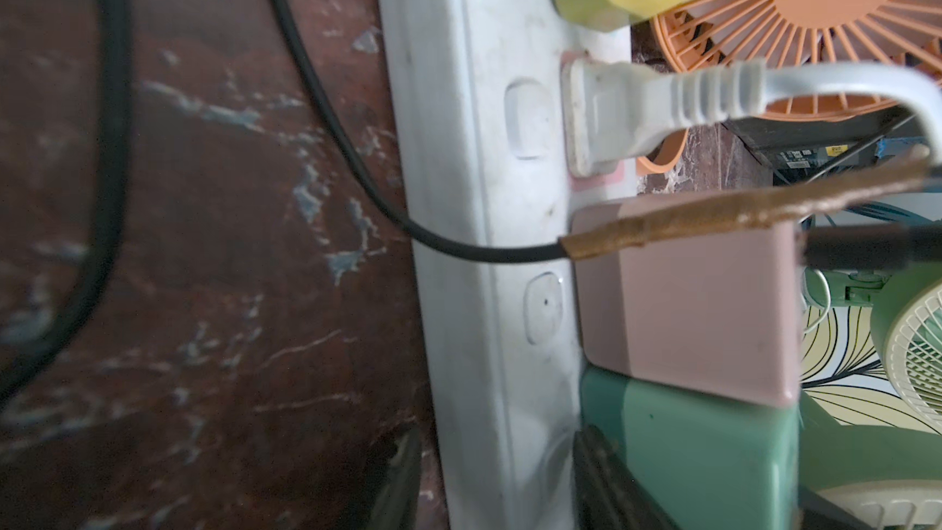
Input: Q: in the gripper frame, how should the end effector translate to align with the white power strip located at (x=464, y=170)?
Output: 0.7cm left and 6.4cm up in the tool frame.
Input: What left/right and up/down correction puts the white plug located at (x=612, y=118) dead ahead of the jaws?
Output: The move is 2.9cm right and 7.1cm up.
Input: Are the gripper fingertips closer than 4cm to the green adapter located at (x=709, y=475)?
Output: No
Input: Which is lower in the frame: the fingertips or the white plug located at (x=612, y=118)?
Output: In the frame, the fingertips appear lower than the white plug located at (x=612, y=118).
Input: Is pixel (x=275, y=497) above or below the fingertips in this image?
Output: In the image, pixel (x=275, y=497) is below the fingertips.
